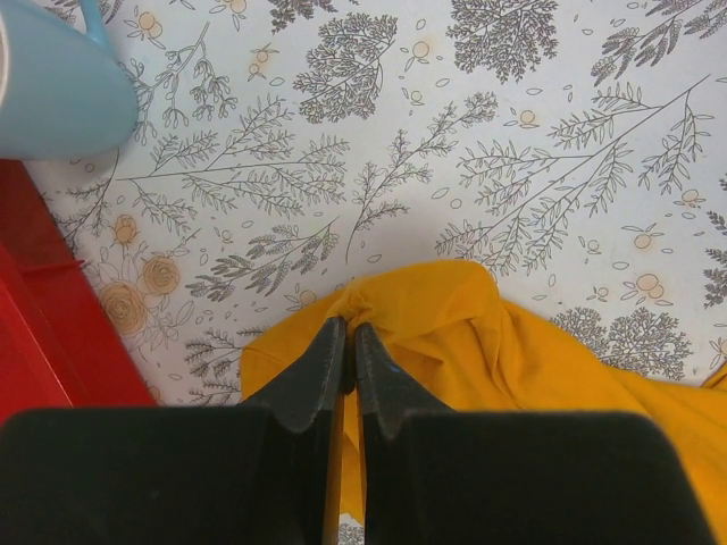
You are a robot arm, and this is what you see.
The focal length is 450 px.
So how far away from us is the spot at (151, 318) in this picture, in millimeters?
309mm
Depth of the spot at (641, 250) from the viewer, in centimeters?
25.3cm
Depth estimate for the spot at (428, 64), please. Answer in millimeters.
255mm
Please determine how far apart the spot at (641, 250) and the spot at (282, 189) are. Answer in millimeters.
215mm
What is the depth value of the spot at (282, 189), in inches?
11.0in
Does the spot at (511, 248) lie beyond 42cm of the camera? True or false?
False
